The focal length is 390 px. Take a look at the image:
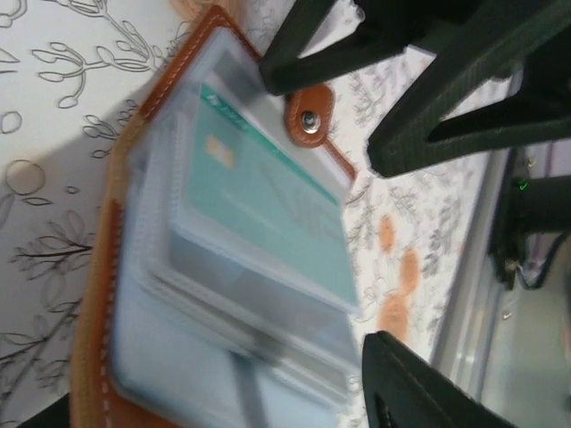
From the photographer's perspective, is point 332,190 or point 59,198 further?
point 332,190

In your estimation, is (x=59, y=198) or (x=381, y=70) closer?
(x=59, y=198)

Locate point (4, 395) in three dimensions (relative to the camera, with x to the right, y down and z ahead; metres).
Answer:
(-0.067, 0.043, 0.087)

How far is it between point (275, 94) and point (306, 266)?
0.073m

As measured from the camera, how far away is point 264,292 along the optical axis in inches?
3.96

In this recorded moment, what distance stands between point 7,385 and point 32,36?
8.8cm

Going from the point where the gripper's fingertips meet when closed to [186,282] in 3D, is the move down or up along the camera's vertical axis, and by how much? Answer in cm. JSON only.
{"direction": "up", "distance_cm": 1.9}

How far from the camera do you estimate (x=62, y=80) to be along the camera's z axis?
10.1cm

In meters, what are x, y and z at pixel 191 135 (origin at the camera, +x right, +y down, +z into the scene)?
(-0.026, -0.022, 0.107)

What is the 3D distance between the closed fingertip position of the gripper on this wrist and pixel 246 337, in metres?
0.007

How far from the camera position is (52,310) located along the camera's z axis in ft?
0.315

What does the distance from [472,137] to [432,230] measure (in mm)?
186

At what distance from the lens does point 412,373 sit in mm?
71

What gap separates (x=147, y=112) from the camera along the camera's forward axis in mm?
119

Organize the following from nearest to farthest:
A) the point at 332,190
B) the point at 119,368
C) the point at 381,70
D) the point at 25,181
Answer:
the point at 119,368 < the point at 25,181 < the point at 332,190 < the point at 381,70

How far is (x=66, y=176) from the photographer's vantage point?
100 mm

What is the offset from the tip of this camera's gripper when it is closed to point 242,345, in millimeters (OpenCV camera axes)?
(-6, -3, -3)

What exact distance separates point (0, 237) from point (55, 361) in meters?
0.035

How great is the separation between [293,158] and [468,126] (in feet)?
0.219

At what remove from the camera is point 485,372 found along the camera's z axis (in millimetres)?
355

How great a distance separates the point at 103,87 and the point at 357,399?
0.183m

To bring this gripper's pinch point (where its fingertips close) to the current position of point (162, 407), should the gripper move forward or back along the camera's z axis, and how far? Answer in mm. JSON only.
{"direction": "back", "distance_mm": 20}

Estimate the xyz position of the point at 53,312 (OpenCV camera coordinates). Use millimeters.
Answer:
(-60, 26, 96)

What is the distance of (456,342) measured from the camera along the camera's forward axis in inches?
12.33

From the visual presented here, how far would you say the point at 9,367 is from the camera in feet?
0.288

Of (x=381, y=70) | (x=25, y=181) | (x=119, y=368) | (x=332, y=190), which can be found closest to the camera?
(x=119, y=368)
